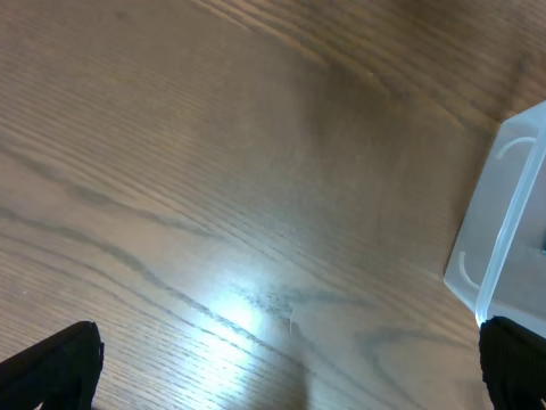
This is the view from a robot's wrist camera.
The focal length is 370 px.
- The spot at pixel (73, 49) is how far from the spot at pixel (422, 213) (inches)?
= 13.8
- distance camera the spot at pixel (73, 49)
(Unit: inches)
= 13.7
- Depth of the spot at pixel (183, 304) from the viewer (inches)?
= 13.8
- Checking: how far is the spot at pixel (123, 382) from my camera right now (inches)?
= 14.1
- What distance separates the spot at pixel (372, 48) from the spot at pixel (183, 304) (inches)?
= 11.4
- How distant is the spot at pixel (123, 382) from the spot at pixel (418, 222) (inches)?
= 12.3
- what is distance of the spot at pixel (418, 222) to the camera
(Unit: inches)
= 12.9
